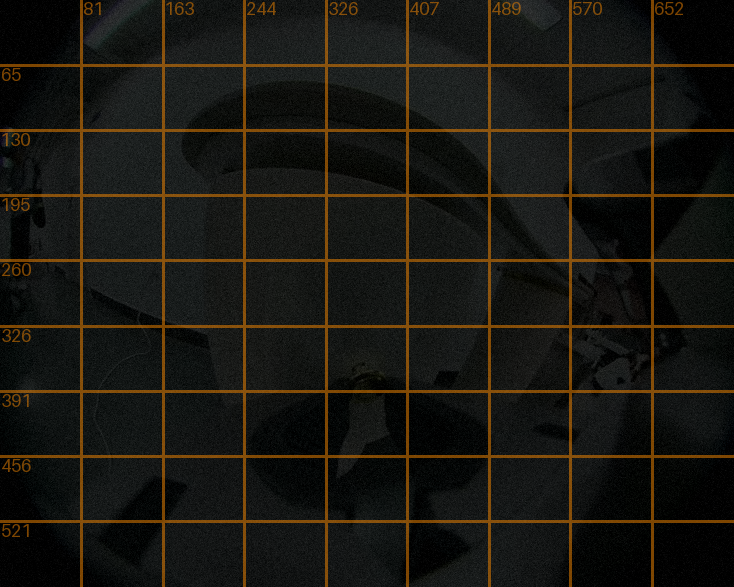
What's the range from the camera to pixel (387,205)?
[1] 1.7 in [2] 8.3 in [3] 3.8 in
3
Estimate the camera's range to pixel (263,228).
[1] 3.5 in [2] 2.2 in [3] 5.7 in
1
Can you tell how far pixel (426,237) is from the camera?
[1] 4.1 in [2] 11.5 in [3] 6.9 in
1
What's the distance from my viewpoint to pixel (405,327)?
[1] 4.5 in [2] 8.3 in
1
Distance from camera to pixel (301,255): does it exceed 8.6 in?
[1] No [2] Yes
1
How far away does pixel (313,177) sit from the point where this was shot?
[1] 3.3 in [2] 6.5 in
1
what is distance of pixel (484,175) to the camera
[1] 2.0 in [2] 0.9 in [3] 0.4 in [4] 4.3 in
4
